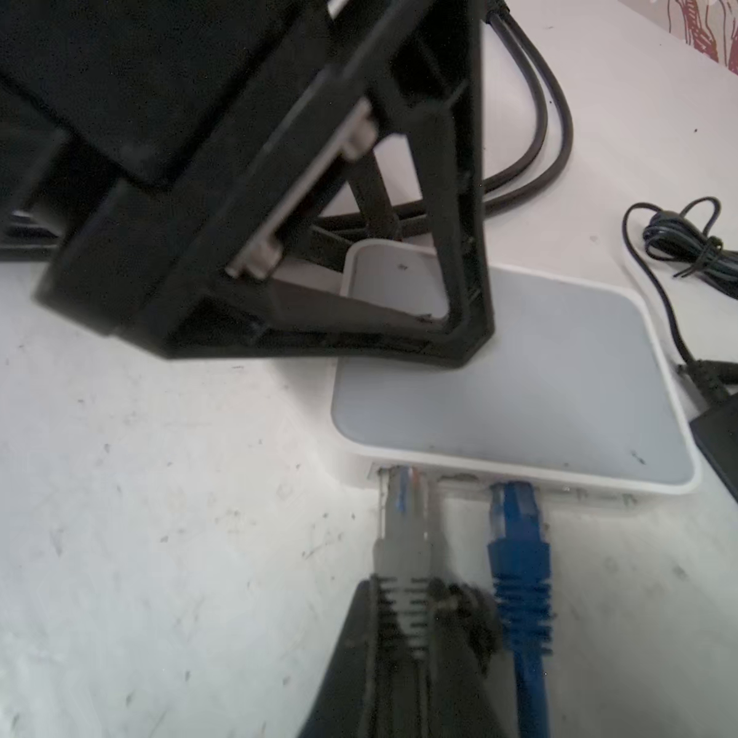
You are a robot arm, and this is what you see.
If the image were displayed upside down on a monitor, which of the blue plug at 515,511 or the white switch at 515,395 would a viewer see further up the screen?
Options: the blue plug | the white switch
the blue plug
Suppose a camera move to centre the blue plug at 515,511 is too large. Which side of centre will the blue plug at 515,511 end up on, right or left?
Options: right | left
left
